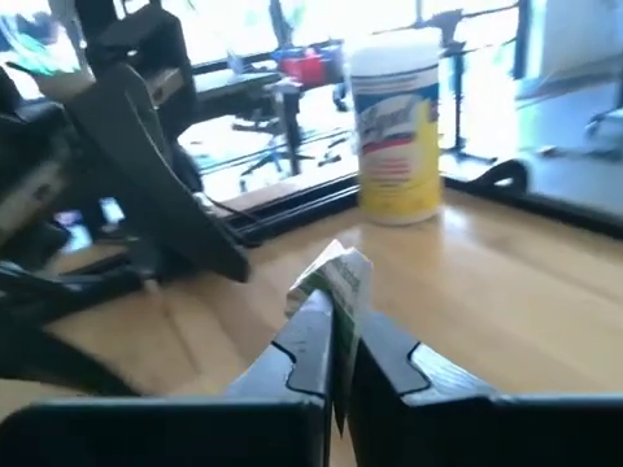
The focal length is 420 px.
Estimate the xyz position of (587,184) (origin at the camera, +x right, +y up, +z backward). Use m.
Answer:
(1.647, 0.291, -2.550)

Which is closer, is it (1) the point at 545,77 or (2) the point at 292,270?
(2) the point at 292,270

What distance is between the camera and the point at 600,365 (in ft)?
0.970

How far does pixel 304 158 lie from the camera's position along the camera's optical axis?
328.5cm

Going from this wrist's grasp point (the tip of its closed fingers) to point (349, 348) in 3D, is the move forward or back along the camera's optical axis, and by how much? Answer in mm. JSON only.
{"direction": "back", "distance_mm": 25}

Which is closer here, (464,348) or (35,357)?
(35,357)

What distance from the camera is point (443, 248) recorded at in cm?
46.2

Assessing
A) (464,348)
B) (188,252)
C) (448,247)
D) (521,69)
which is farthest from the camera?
(521,69)

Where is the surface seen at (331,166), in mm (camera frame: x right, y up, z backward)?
(34, 115, -724)

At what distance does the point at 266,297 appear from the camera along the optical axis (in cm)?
42.4

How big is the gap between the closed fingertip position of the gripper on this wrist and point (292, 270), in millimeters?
359

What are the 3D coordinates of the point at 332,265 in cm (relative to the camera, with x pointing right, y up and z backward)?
(0.5, -0.8, -10.2)

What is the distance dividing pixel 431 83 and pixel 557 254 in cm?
21.8

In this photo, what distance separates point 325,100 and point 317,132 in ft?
0.848

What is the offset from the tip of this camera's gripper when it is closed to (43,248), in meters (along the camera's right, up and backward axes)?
(-0.109, 0.013, -0.046)

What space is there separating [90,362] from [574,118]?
4.341 m

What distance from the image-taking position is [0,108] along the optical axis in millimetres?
134

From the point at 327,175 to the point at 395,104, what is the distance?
23.4cm

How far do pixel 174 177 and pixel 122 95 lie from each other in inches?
1.29

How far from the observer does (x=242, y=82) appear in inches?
36.92

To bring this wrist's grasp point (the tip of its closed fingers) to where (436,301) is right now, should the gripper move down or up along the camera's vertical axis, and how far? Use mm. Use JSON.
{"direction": "down", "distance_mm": 43}

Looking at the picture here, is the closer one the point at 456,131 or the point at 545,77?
the point at 456,131

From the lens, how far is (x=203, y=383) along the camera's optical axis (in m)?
0.331

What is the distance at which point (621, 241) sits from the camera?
16.74 inches

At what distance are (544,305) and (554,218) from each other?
0.543ft

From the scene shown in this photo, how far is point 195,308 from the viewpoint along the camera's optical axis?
1.393 feet

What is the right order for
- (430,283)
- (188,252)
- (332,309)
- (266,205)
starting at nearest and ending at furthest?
(332,309) < (188,252) < (430,283) < (266,205)
